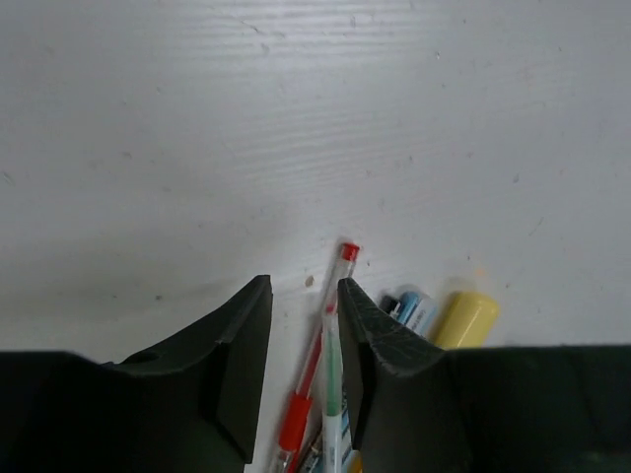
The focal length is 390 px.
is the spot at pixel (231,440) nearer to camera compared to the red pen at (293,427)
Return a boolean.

True

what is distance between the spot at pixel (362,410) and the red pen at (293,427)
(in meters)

Approximately 0.144 meters

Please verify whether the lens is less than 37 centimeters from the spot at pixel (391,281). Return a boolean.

True

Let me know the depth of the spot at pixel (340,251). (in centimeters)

Approximately 19.5 centimeters

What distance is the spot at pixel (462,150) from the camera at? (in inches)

Approximately 8.0 inches

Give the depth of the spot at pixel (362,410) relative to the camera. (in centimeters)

Approximately 7.9 centimeters

